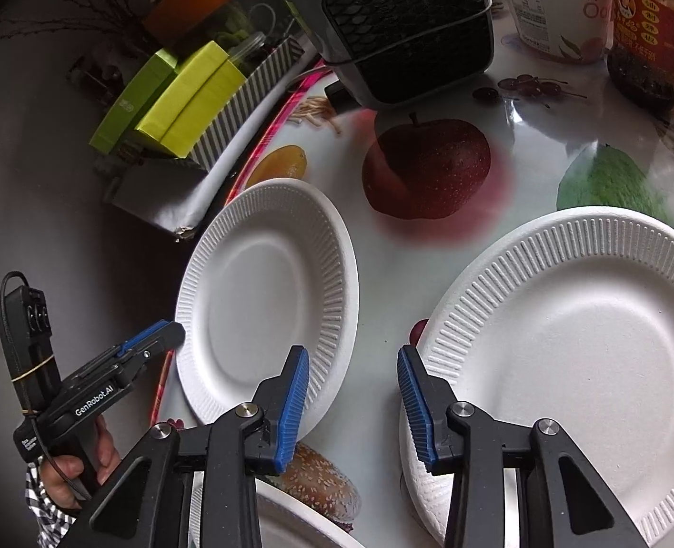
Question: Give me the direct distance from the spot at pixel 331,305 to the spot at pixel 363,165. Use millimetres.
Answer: Approximately 98 mm

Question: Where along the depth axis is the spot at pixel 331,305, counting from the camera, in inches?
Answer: Approximately 5.8 in

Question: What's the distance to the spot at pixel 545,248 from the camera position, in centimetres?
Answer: Approximately 10.4 cm

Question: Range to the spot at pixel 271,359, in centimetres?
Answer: Approximately 16.6 cm

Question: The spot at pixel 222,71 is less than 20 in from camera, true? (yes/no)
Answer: Yes

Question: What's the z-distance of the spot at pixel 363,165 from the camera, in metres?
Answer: Approximately 0.186 m

